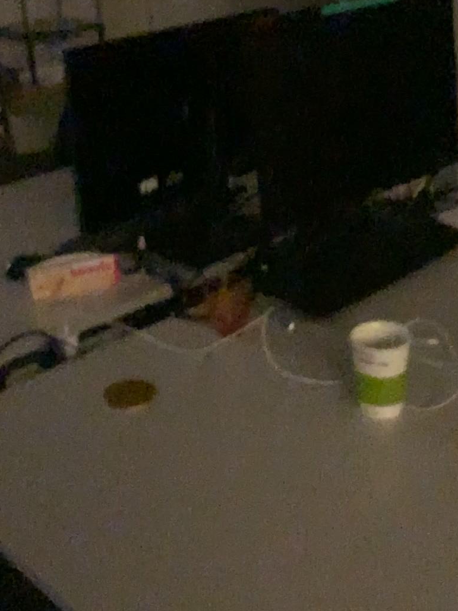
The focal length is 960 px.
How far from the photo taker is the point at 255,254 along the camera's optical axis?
183 cm

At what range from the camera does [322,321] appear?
1707mm

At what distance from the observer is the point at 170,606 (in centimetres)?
108

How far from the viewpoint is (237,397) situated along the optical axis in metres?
1.51

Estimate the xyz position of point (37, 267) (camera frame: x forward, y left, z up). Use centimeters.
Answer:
(189, 38, 7)

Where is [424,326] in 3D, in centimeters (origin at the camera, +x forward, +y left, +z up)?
(167, -34, -4)

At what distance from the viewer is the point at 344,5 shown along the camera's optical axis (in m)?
1.66

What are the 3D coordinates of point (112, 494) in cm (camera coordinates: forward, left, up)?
(128, 15, -25)

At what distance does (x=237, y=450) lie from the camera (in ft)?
4.47

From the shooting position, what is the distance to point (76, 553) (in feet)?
3.87

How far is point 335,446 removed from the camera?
1.37m

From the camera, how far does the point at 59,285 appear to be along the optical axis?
1.84 metres
